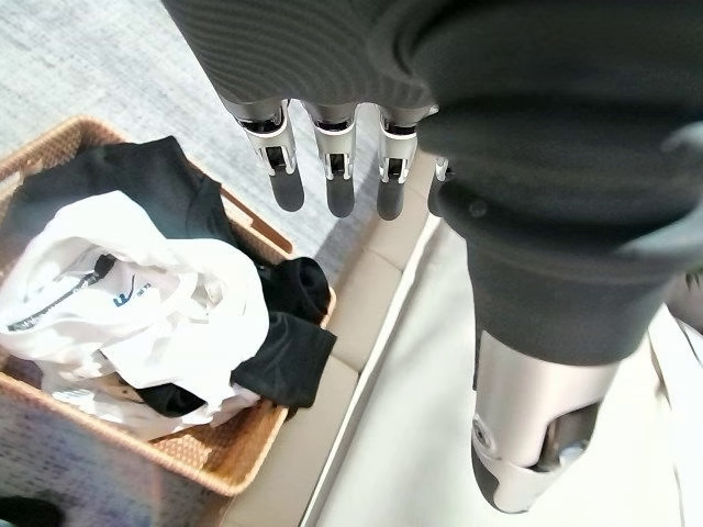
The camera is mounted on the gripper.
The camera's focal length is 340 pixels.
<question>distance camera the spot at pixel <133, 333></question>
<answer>roughly 13.3 inches</answer>
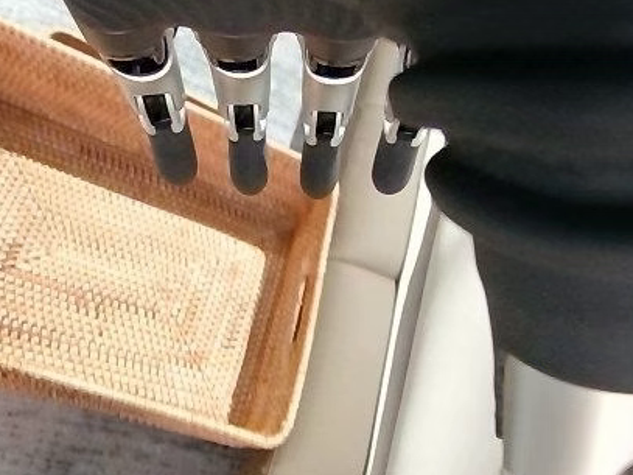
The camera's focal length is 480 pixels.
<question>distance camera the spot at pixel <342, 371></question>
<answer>roughly 16.7 inches</answer>
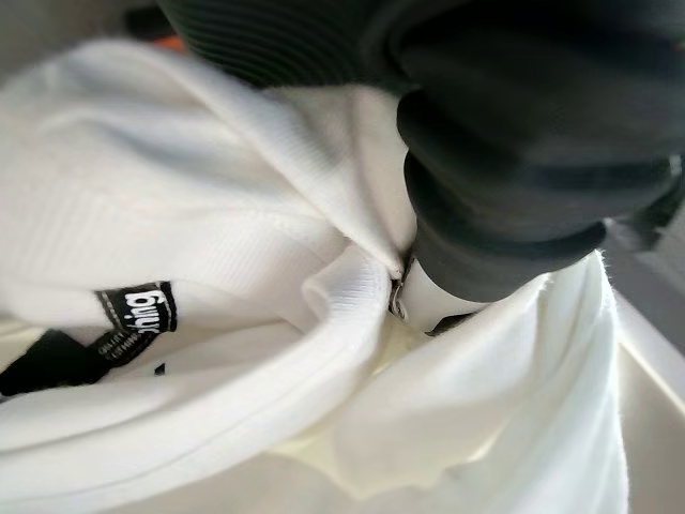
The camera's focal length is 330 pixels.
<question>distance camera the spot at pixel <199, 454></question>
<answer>roughly 3.4 inches</answer>
